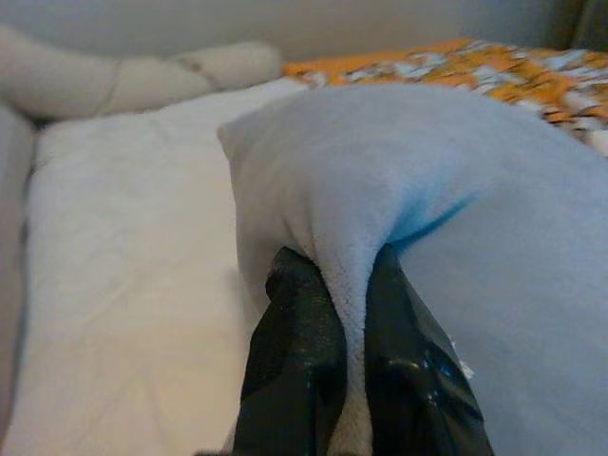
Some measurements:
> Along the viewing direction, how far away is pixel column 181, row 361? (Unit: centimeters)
~36.1 centimeters
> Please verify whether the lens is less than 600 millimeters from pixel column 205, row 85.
No
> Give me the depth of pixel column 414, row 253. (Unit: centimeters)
~10.2 centimeters
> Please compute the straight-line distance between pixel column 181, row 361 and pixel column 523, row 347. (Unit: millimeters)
~333 millimeters
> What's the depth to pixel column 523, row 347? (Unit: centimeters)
~8.8 centimeters
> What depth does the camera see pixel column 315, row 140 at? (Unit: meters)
~0.120 meters
